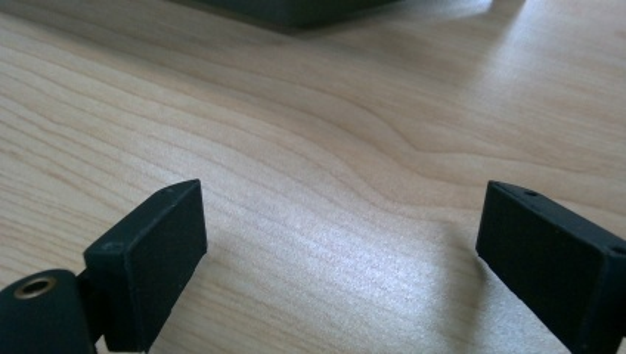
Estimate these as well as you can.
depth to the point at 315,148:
14cm
